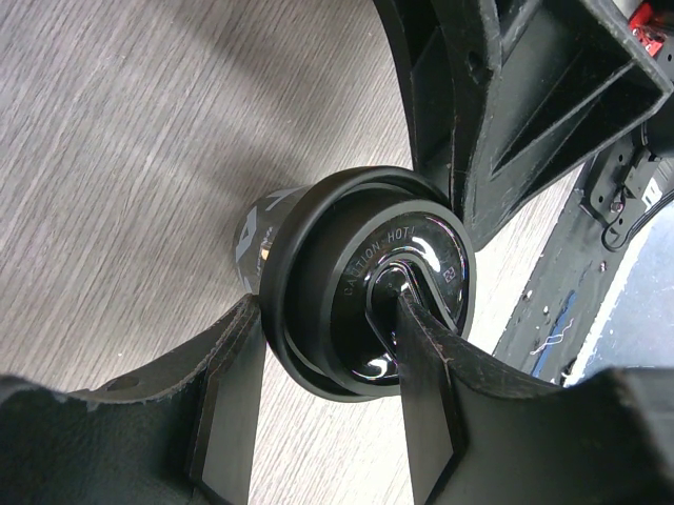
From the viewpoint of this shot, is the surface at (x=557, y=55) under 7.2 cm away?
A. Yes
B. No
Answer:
B
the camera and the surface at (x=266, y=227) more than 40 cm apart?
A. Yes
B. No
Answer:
B
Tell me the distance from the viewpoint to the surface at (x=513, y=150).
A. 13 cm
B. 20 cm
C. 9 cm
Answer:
A
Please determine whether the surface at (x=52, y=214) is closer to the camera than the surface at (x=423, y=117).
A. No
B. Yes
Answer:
A
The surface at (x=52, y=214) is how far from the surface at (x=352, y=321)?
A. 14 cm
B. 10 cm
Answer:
A
